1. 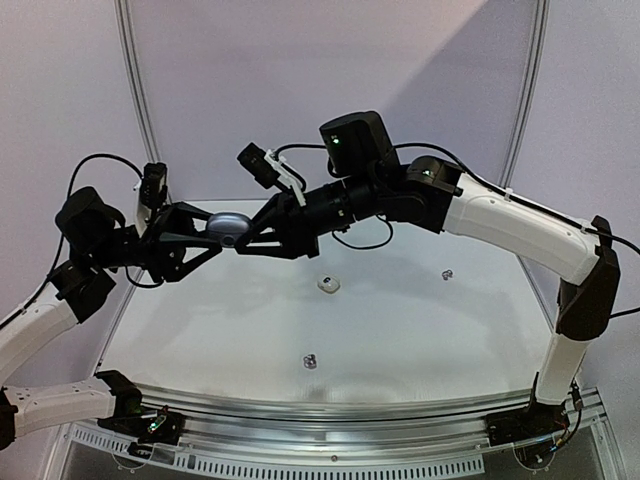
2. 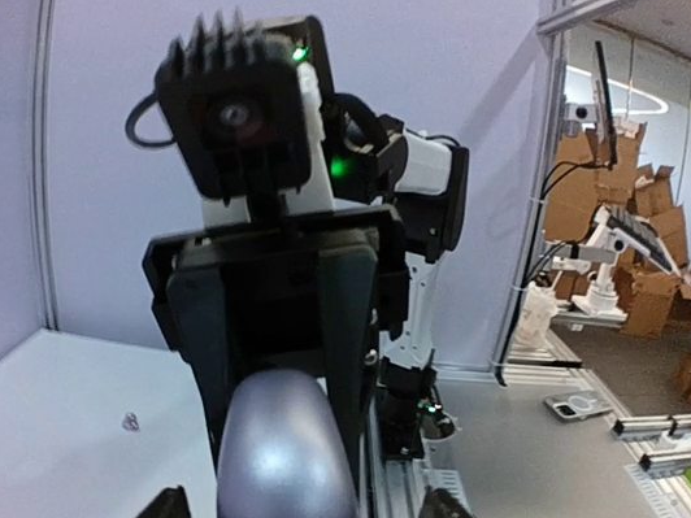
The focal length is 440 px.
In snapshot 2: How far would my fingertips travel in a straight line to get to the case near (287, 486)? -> 2.7 cm
